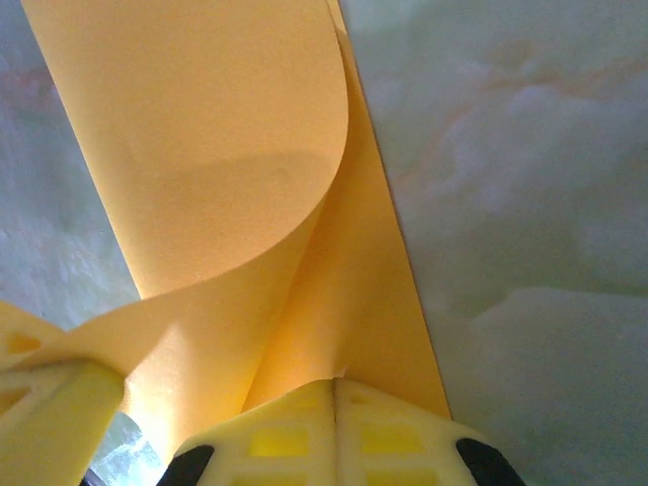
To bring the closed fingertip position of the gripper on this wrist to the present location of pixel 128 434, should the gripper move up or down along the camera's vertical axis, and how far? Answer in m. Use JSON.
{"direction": "down", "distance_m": 0.066}

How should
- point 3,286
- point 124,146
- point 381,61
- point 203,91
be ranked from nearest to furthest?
point 381,61
point 203,91
point 124,146
point 3,286

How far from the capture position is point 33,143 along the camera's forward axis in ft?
0.518

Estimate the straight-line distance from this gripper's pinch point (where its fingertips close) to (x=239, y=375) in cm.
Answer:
3.1

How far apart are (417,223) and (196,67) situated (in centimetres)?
5.9

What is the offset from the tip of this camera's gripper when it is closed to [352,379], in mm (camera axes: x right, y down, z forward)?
(4, -7, -6)

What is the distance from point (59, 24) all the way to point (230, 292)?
0.094 m

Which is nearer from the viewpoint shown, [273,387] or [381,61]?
[381,61]

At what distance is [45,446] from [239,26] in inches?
3.36

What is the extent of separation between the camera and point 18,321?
79 millimetres

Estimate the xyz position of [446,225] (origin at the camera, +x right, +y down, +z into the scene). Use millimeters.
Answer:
(19, -3, 64)

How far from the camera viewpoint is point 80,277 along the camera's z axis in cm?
17.6

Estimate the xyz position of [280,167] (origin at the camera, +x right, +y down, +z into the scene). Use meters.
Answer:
(-0.009, -0.015, 0.080)

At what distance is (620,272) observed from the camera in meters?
0.052

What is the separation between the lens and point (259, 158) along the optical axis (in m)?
0.083

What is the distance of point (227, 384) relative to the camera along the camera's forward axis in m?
0.113

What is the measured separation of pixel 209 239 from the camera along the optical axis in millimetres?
103

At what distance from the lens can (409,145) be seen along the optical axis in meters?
0.064

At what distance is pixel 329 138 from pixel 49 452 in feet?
0.252

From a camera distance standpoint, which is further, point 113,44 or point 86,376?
point 113,44

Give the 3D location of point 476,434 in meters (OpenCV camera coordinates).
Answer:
(0.025, 0.032, 0.065)

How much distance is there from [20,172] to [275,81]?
167 millimetres

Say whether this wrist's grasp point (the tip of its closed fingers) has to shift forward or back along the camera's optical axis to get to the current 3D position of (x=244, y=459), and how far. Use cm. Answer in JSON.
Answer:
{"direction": "back", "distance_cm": 3.3}

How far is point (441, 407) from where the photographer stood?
7.6 centimetres

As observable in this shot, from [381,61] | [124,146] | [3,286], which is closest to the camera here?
[381,61]
